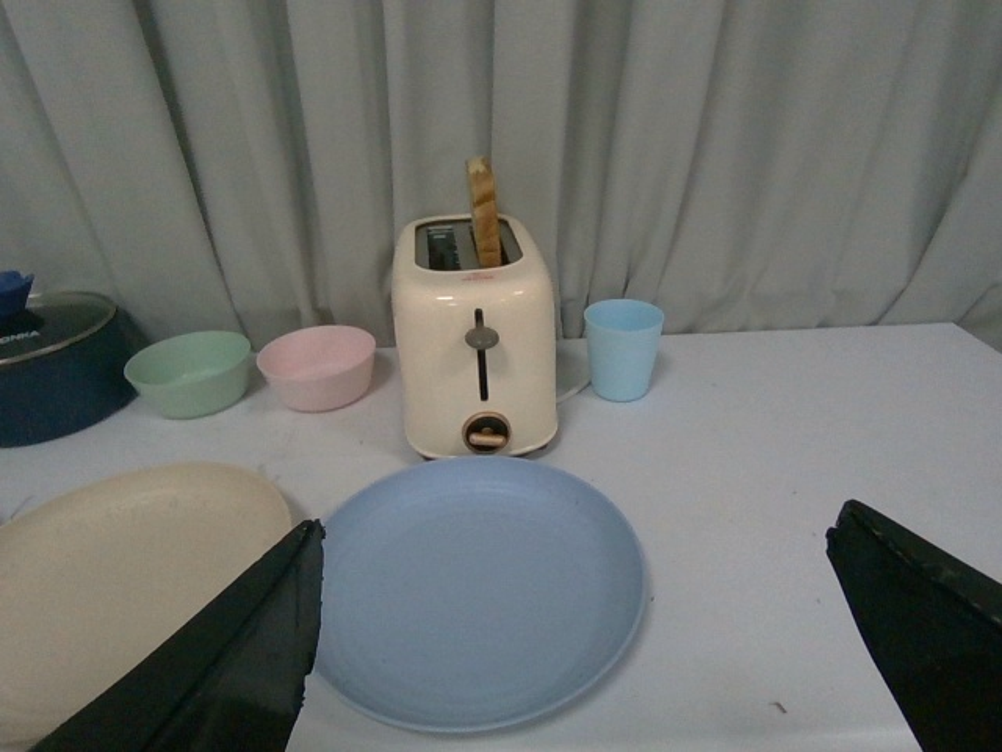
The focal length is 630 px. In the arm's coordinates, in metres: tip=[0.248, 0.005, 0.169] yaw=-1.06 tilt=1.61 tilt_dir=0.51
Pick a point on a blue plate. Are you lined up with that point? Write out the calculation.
Blue plate: at (478, 594)
Going straight down, the gripper lands: below the image
Gap right in the image: about -0.033 m
Gap up in the image: about 0.220 m
Image right, in the arm's axes = (cos(yaw), sin(yaw)) = (cos(-1.06), sin(-1.06)) = (0.489, -0.872)
Image up, in the arm's axes = (-sin(yaw), cos(yaw)) = (0.872, 0.489)
Move = gap right * image right + gap up * image up = -0.033 * (0.489, -0.872) + 0.220 * (0.872, 0.489) = (0.176, 0.136) m
New position = tip + move = (0.248, 0.005) + (0.176, 0.136) = (0.424, 0.141) m
Length of the move = sqrt(0.176^2 + 0.136^2) = 0.222 m
Lined up (within 0.02 m)? 0.222 >= 0.02, so no
